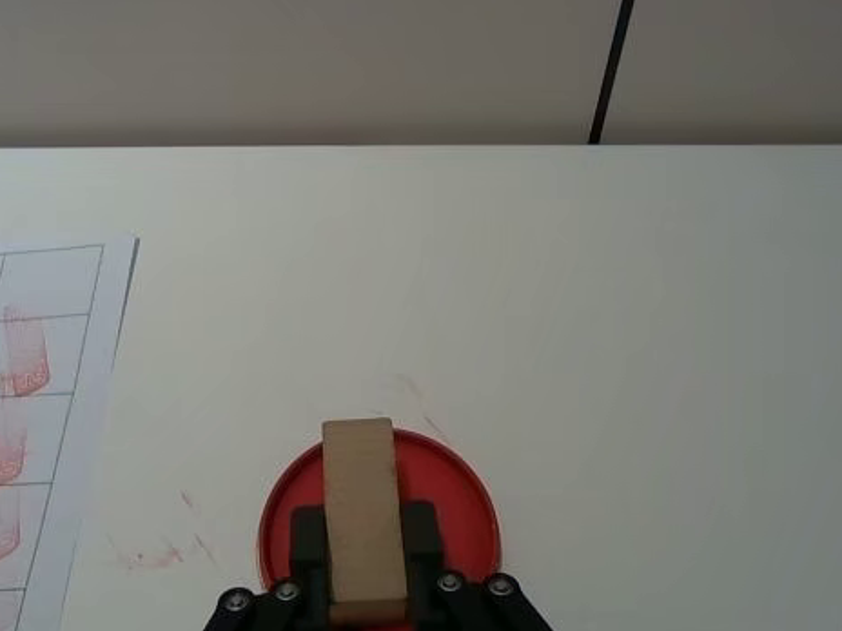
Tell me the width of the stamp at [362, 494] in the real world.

1.7 cm

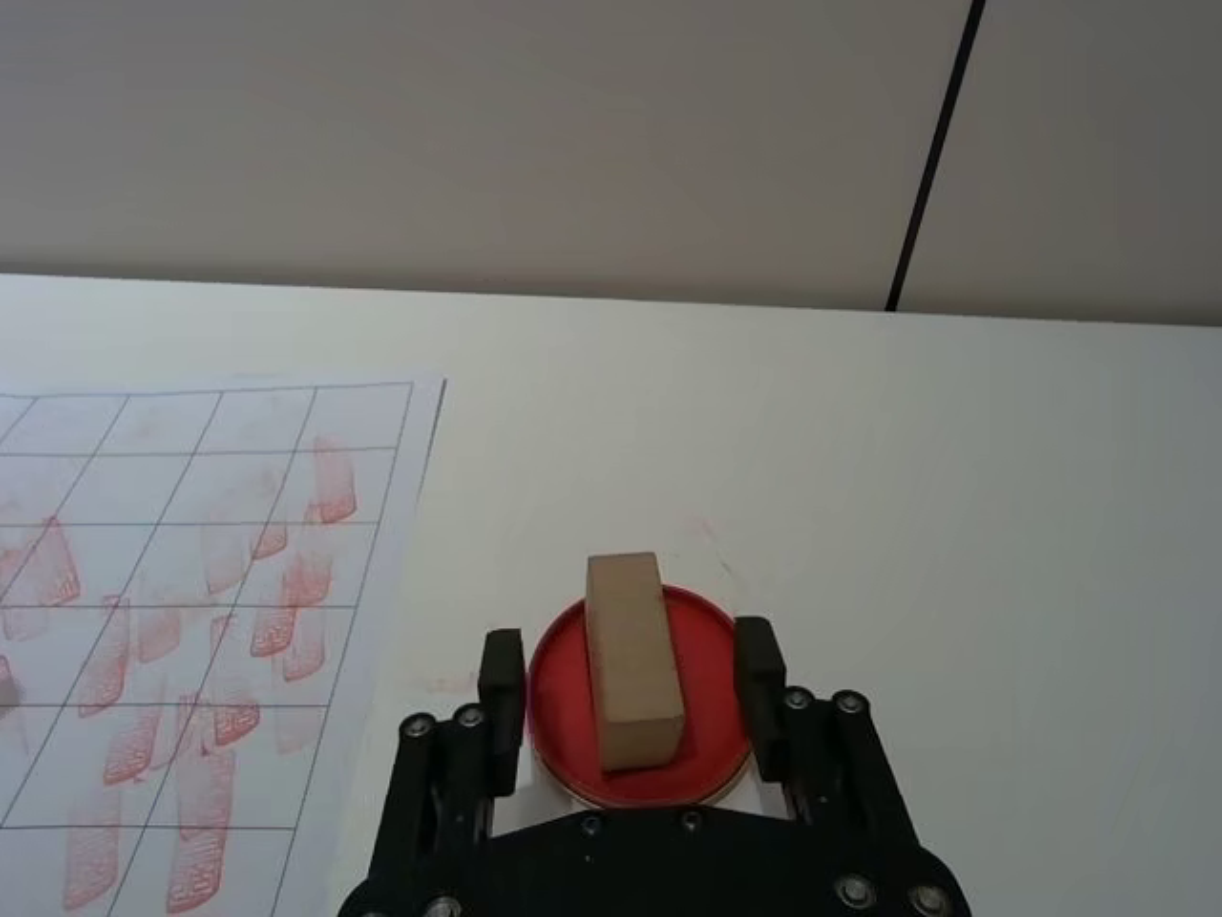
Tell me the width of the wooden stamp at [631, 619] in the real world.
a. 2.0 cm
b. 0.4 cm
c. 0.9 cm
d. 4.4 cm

a

